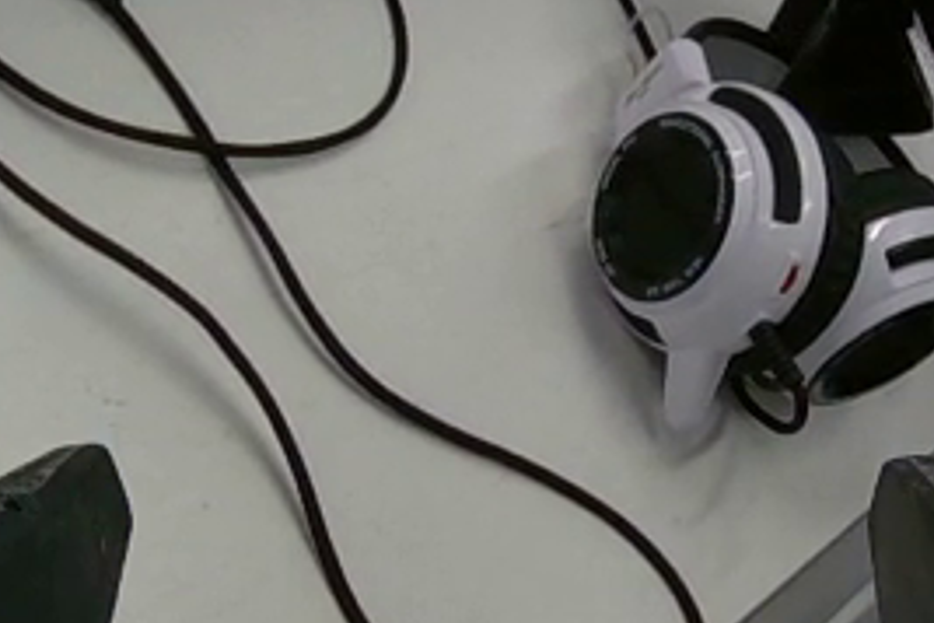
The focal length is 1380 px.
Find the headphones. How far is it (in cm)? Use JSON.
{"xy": [781, 253], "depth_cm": 45.2}
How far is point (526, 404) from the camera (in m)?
0.464
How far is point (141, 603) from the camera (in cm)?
35.1
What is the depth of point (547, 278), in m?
0.500
